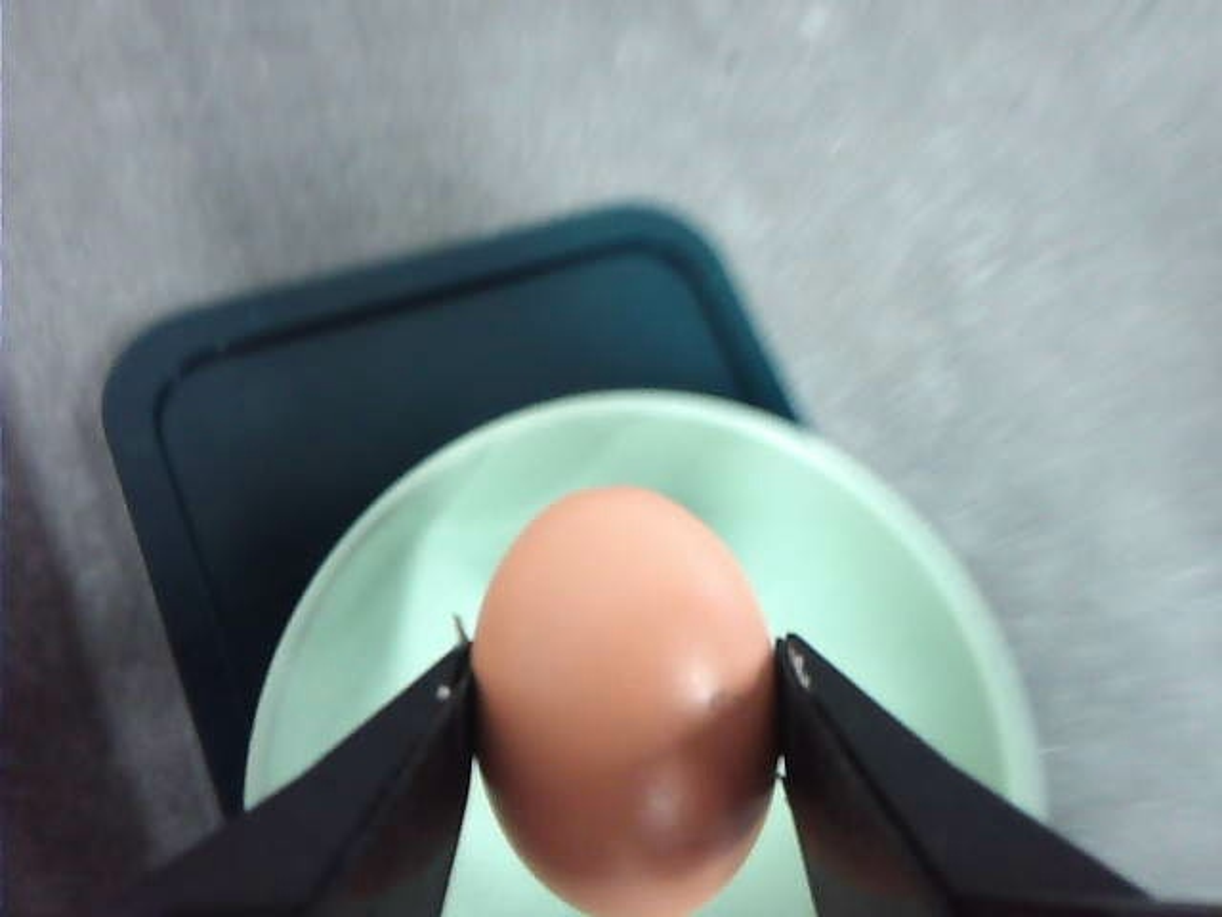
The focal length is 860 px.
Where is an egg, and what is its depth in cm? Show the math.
Location: (621, 650)
Endpoints: (478, 710), (774, 695)
Size in pixels = sqrt((774 - 478)^2 + (710 - 695)^2) = 296 px
Physical size ≈ 3.8 cm
Depth = focal length * physical size / size in pixels = 860 * 3.8 / 296 = 11.0 cm
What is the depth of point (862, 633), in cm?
19.1
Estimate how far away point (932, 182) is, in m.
0.294
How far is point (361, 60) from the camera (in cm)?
25.8
